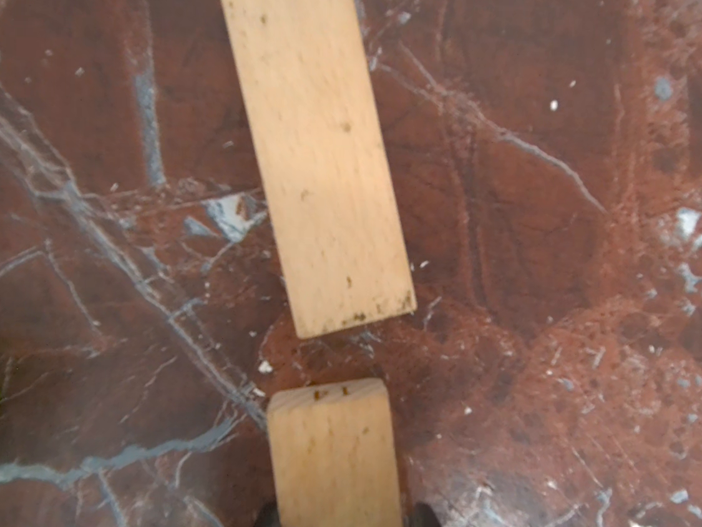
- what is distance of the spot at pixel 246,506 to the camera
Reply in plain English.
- That's 0.095 metres.
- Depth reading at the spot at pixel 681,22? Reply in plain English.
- Looks like 0.103 metres.
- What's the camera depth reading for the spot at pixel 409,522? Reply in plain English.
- About 0.097 metres from the camera.
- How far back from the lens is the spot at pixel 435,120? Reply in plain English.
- Close to 0.099 metres.
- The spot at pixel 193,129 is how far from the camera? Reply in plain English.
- Maybe 0.096 metres.
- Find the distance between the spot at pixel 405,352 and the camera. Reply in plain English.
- Depth: 0.098 metres.
